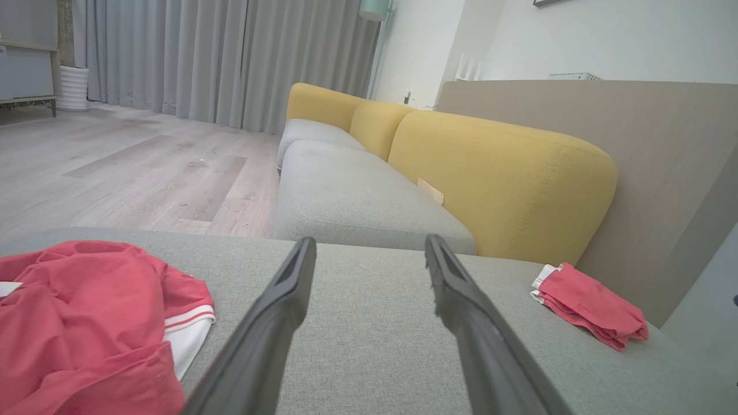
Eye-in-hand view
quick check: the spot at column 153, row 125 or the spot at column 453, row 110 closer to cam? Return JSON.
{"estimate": "spot at column 453, row 110"}
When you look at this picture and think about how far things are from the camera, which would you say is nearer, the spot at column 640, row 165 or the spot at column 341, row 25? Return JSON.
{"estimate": "spot at column 640, row 165"}
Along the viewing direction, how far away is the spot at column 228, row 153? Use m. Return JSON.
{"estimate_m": 2.26}
